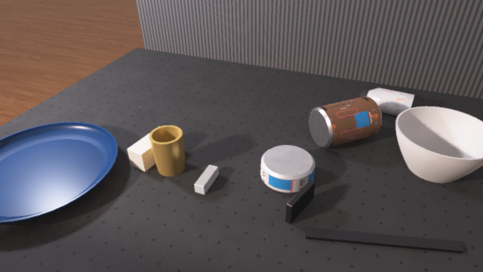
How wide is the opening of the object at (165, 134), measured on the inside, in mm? 44
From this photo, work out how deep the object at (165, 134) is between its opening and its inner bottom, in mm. 65
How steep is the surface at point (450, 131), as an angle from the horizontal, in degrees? 66
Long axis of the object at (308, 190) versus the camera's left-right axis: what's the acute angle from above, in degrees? 50
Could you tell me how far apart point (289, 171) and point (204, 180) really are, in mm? 131
